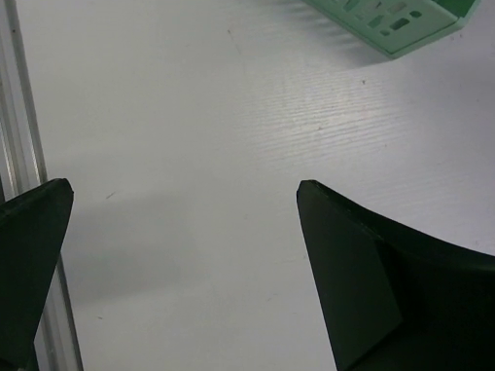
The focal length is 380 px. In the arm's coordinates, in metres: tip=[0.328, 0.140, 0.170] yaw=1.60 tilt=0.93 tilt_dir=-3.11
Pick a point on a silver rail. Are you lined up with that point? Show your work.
Silver rail: at (1, 83)
Going straight down, the gripper lands at: (191, 175)
Offset right in the picture ≈ -0.165 m
Offset up in the picture ≈ 0.080 m
Picture right, in the arm's axes = (cos(yaw), sin(yaw)) = (cos(1.60), sin(1.60)) = (-0.029, 1.000)
Picture up, in the arm's axes = (-sin(yaw), cos(yaw)) = (-1.000, -0.029)
Move = offset right × picture right + offset up × picture up = -0.165 × (-0.029, 1.000) + 0.080 × (-1.000, -0.029) = (-0.075, -0.167) m
Target = tip + move = (0.328, 0.140) + (-0.075, -0.167) = (0.253, -0.027) m
Length of the move = √((-0.075)² + (-0.167)²) = 0.183 m
Lined up (within 0.02 m)? 0.183 ≥ 0.02, so no
